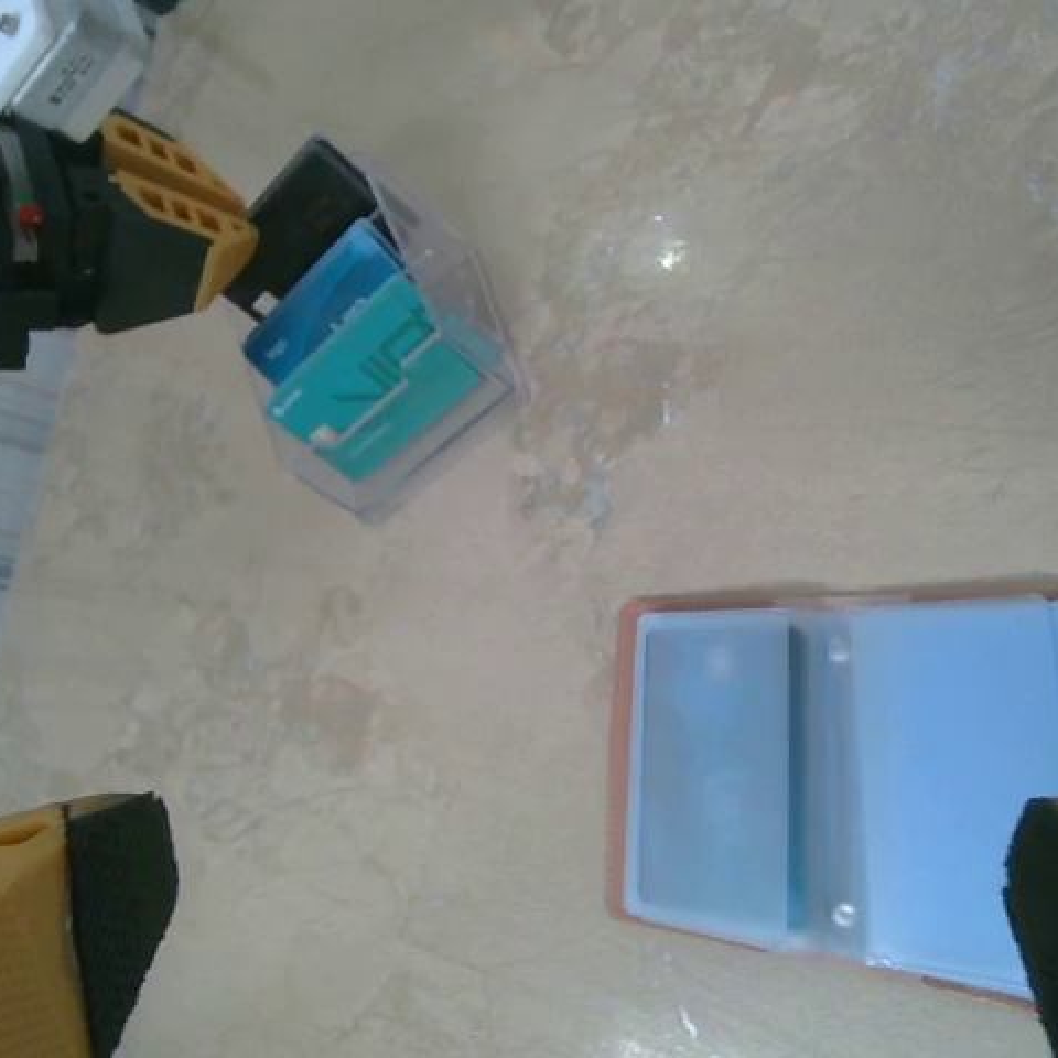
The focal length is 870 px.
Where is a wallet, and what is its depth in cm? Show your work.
Position in the image: (832, 759)
Edge pixels: (889, 594), (889, 968)
Span in pixels = 968 − 594 = 374 px
Actual span ≈ 10.3 cm
Depth = focal length × actual span / span in pixels = 870 × 10.3 / 374 = 24.0 cm
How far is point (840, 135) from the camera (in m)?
0.30
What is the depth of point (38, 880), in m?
0.07
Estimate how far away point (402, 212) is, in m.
0.37
